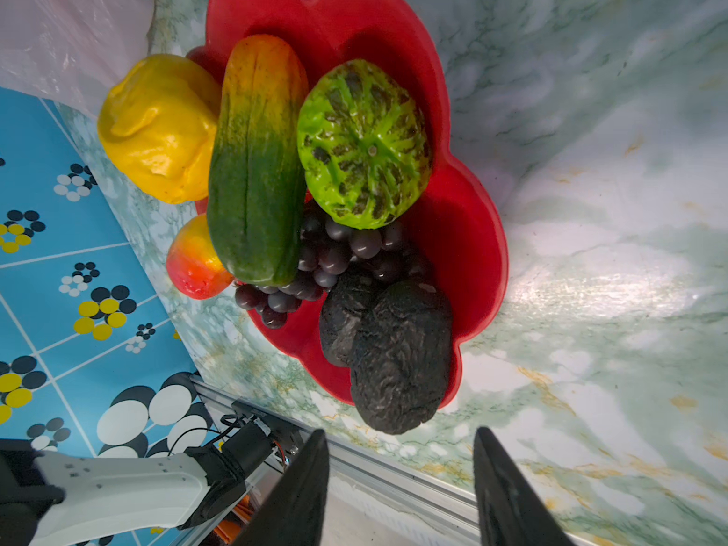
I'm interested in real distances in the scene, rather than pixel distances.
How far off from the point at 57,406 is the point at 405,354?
29.64 inches

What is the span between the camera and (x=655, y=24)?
104mm

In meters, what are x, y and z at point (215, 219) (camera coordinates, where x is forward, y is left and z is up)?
(0.164, 0.073, 0.025)

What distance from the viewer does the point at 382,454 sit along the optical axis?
0.343 m

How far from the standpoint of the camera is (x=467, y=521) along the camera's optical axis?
0.968ft

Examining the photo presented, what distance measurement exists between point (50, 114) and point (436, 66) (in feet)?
2.600

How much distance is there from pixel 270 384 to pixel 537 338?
37.7 cm

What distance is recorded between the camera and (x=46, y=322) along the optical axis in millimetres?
604

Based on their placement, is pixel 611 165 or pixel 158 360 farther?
pixel 158 360

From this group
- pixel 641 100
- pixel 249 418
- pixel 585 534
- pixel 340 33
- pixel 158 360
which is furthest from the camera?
pixel 158 360

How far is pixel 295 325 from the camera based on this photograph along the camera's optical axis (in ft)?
0.907

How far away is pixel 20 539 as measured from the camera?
27.4 centimetres

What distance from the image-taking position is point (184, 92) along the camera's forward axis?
6.71 inches

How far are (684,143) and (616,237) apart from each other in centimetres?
4.1

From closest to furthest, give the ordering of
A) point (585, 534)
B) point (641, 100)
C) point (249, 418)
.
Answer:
point (641, 100) < point (585, 534) < point (249, 418)

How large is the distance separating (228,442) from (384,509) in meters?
0.256

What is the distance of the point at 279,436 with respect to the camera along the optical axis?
19.42 inches

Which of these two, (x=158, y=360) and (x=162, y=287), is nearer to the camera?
(x=162, y=287)

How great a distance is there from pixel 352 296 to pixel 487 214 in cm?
9.0

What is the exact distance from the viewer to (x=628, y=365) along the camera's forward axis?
6.01 inches

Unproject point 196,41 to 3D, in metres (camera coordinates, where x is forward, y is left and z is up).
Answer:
(0.263, 0.133, 0.174)

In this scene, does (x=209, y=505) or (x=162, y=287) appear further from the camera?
(x=162, y=287)

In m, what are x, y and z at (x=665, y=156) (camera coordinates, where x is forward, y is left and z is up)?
(0.115, -0.122, 0.044)
